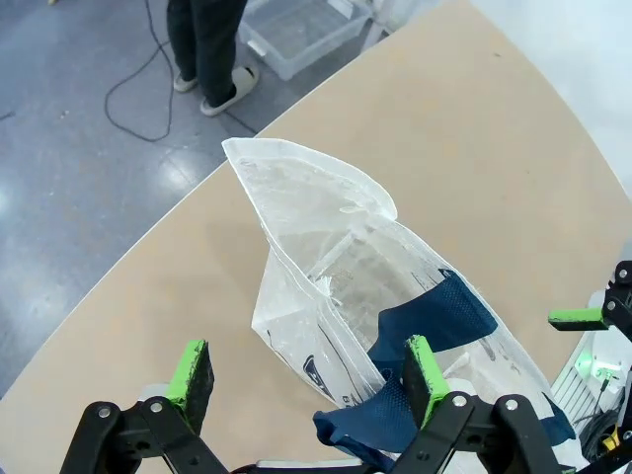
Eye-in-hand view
**Guess how far the surface at (x=201, y=366) is from the lens. (in cm)**
12.5 cm.

**Relative to the camera, is the surface at (x=39, y=317) farther off than the surface at (x=569, y=275)? Return a boolean.**
True

**What depth would a depth sensor at the camera report for the surface at (x=438, y=73) in cm?**
49.8 cm.

**Does the surface at (x=21, y=197) lie beyond 50 cm of the camera? Return a boolean.**
True

**If you measured from the camera, would the surface at (x=67, y=129) or the surface at (x=72, y=331) be closer?**
The surface at (x=72, y=331).

**Based on this photo, what's the distance between the surface at (x=438, y=73) and the surface at (x=67, y=129) in cm?**
145.9 cm.

